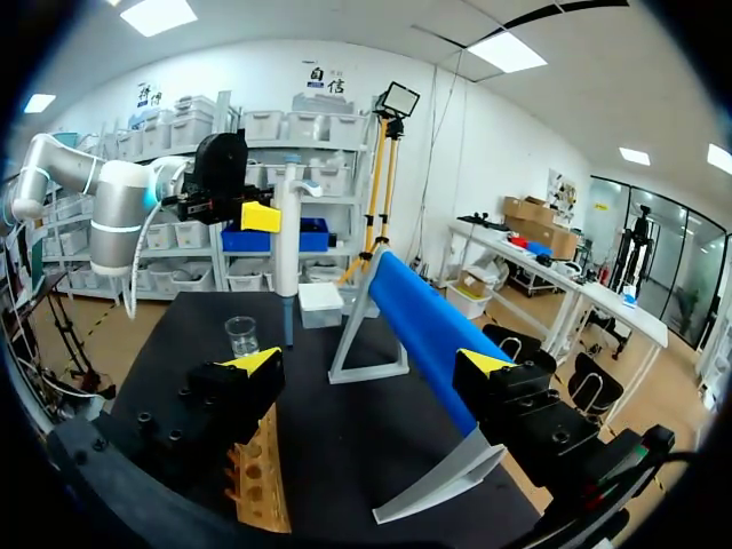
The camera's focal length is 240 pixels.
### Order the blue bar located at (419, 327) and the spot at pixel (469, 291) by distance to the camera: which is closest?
the blue bar located at (419, 327)

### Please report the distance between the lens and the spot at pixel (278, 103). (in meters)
approx. 1.766 m

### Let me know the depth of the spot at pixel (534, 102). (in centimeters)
approx. 208.2 cm

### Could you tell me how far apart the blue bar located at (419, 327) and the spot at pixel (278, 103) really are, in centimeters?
approx. 240.0 cm

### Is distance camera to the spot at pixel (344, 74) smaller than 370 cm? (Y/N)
Y

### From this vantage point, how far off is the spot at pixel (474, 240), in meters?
approx. 2.112 m

